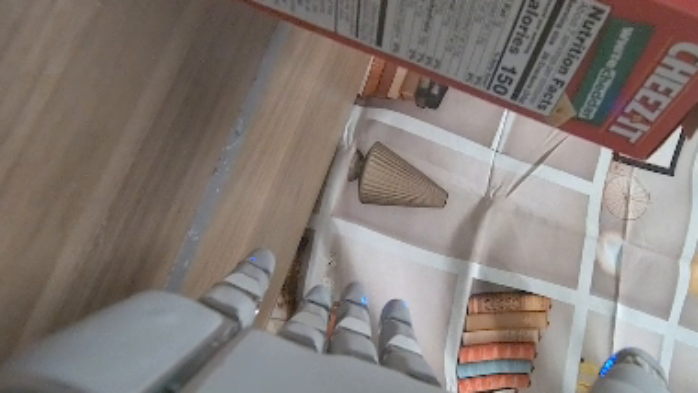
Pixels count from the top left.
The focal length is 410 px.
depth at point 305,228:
51.4 cm
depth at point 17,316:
14.8 cm
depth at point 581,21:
12.4 cm
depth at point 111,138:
16.9 cm
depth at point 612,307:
47.7 cm
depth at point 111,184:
17.5 cm
